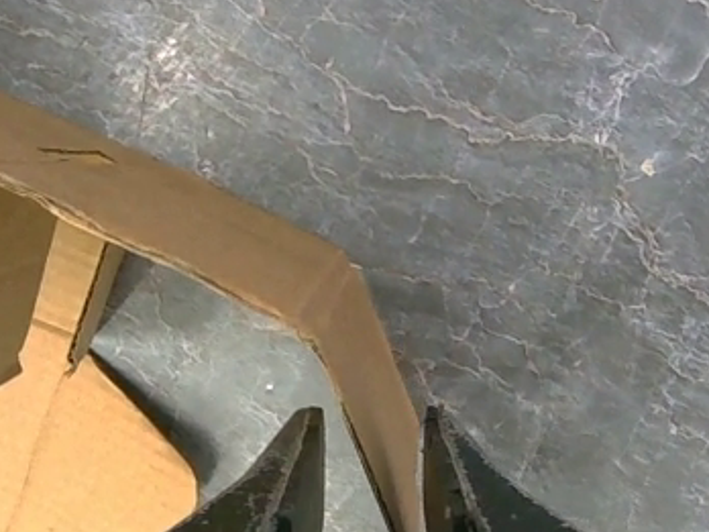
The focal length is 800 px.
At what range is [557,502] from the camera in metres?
0.206

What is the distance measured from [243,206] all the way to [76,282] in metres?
0.050

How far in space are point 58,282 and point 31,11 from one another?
0.066 metres

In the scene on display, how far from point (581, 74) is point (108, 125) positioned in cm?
11.6

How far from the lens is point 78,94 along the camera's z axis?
202mm

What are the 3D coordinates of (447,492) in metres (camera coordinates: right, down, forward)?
(0.012, 0.030, 0.104)

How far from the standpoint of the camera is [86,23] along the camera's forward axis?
0.200 meters

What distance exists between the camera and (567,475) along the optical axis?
0.671 ft

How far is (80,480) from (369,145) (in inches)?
4.52

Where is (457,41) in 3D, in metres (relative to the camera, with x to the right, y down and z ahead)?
(0.025, -0.053, 0.195)

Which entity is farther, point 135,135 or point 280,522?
point 135,135

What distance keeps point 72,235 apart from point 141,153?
2.7 cm

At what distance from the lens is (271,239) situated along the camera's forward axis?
0.166 meters

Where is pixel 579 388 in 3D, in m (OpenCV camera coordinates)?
(0.058, 0.032, 0.202)

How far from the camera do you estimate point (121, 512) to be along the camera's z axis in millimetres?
205

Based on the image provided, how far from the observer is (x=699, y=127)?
193 mm

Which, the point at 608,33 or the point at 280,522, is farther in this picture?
the point at 608,33

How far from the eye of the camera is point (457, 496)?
3.93 inches

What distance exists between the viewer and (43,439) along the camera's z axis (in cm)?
20.9

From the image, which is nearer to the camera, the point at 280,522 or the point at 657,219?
the point at 280,522

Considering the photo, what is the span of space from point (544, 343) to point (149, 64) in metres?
0.120
